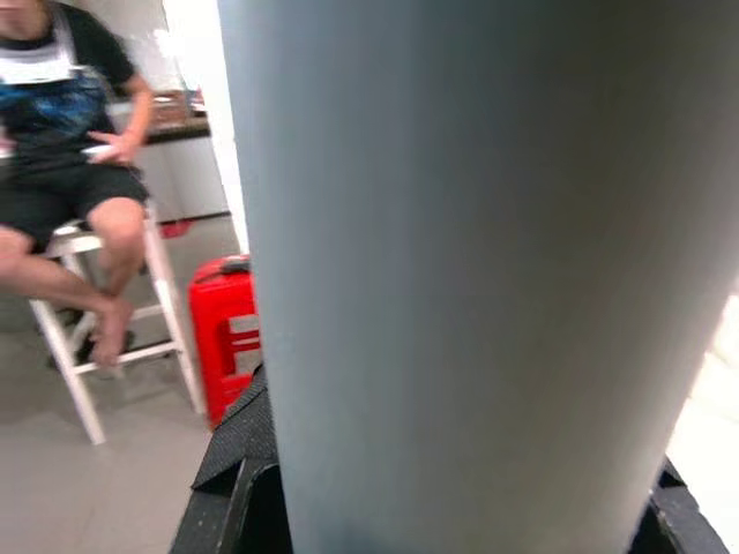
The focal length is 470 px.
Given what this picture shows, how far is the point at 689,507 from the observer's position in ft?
0.198

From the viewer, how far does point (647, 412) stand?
2.00 inches

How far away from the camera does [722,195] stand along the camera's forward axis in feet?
0.133

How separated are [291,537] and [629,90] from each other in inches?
2.68

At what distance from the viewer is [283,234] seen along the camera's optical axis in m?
0.048

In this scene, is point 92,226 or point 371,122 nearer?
point 371,122

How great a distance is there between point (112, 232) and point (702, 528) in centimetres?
117.5

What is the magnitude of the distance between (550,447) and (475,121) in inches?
1.41

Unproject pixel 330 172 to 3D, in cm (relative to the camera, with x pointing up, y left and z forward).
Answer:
(0.9, 0.3, 4.2)

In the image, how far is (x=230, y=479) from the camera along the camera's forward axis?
0.213 ft

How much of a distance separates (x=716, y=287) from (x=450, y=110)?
0.108ft

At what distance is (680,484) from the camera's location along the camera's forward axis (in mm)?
63

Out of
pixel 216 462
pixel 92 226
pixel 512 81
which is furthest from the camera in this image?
pixel 92 226

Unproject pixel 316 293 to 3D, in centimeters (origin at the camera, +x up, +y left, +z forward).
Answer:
(-0.2, 0.5, 4.9)

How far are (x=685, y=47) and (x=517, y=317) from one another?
2.5 cm

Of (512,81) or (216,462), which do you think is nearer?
(512,81)

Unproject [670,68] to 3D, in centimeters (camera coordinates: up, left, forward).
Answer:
(1.6, -2.3, 3.5)

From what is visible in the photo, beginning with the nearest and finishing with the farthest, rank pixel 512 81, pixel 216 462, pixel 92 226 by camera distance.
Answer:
pixel 512 81 < pixel 216 462 < pixel 92 226

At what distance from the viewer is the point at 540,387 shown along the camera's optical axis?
0.047m

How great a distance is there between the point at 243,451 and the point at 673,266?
58 millimetres

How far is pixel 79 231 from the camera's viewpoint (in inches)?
42.47

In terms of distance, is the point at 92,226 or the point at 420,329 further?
the point at 92,226

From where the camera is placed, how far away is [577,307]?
0.043 metres
